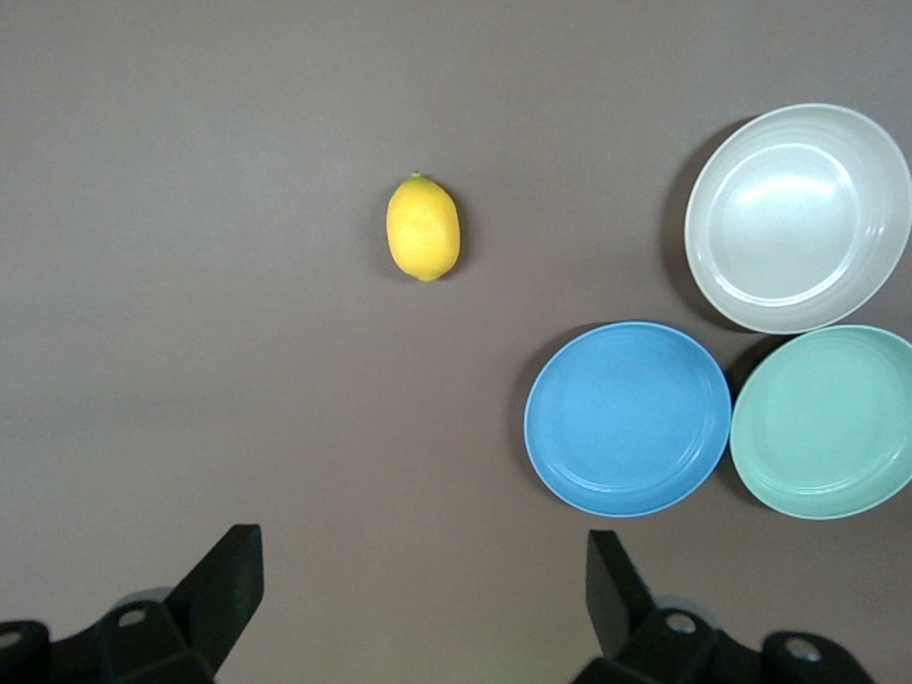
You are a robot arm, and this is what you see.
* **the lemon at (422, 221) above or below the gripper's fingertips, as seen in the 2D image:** Above.
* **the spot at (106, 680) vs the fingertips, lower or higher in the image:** Lower.
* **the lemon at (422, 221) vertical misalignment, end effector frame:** Up 0.14 metres.
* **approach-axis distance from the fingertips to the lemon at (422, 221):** 0.30 metres.
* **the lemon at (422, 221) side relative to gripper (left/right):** Left.
